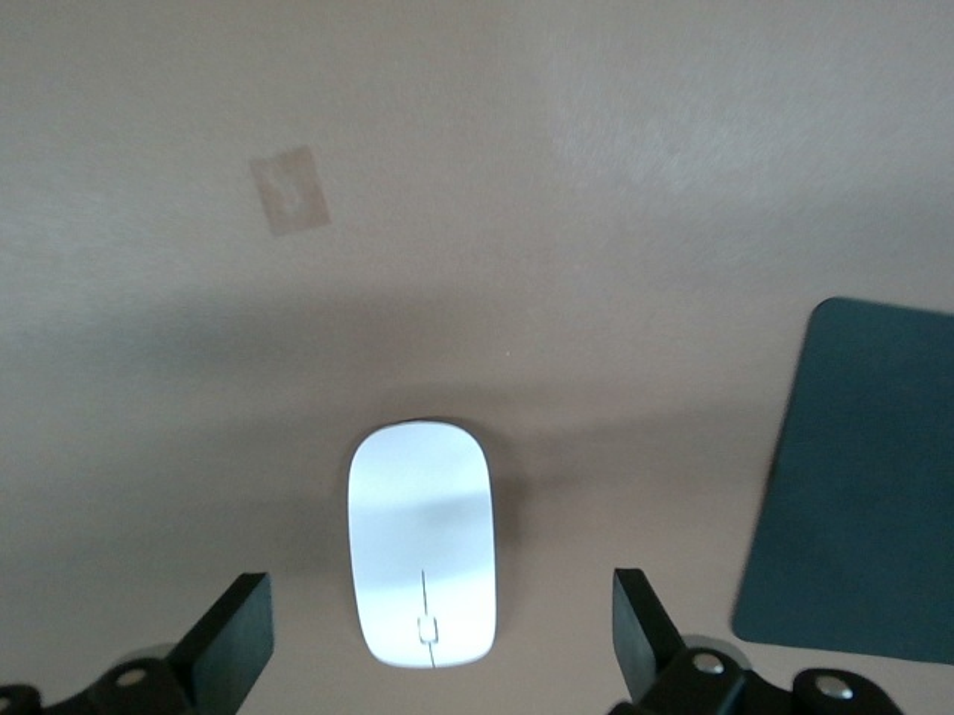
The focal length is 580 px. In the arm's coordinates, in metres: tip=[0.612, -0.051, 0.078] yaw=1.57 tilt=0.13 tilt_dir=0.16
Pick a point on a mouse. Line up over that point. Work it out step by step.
Mouse: pixel (421, 544)
Spot straight below the gripper: (451, 482)
Error right in the image ≈ -0.013 m
Error up in the image ≈ -0.025 m
Image right, in the arm's axes = (cos(yaw), sin(yaw)) = (cos(1.57), sin(1.57)) = (0.001, 1.000)
Image up, in the arm's axes = (-sin(yaw), cos(yaw)) = (-1.000, 0.001)
Move = error right * image right + error up * image up = -0.013 * (0.001, 1.000) + (-0.025) * (-1.000, 0.001) = (0.025, -0.013) m
Goal = tip + move = (0.612, -0.051) + (0.025, -0.013) = (0.637, -0.064) m
Distance to move = sqrt(0.025^2 + (-0.013)^2) = 0.028 m
Lined up before moving (within 0.02 m)? 0.028 >= 0.02, so no
